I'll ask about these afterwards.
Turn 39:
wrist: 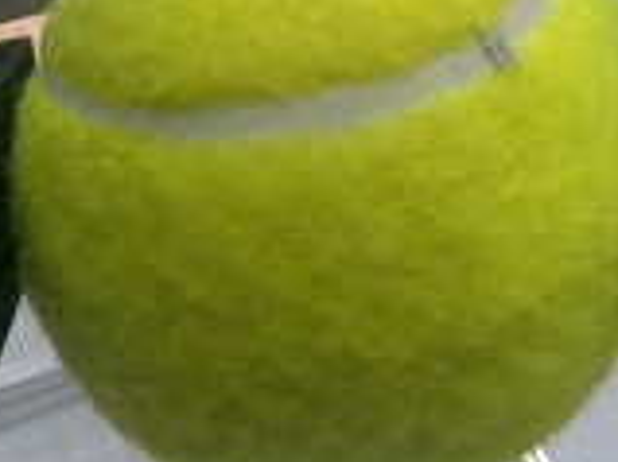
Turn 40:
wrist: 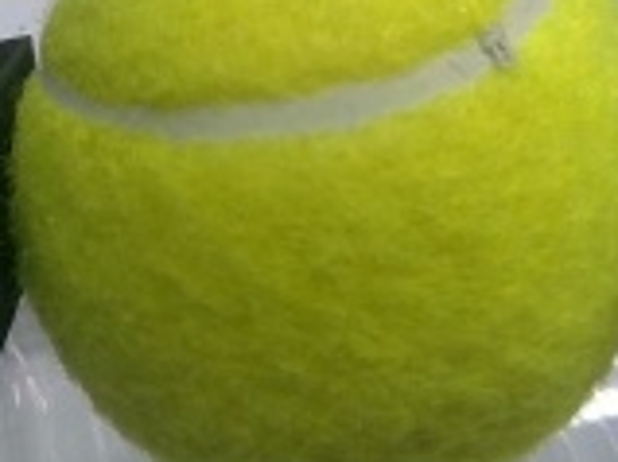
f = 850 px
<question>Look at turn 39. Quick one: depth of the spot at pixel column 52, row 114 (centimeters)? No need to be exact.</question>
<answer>8</answer>
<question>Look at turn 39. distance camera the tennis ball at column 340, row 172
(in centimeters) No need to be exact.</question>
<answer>7</answer>
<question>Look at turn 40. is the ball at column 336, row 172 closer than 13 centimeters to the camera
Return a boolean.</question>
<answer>True</answer>
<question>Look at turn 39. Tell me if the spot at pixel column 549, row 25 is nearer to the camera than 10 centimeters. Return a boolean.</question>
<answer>True</answer>
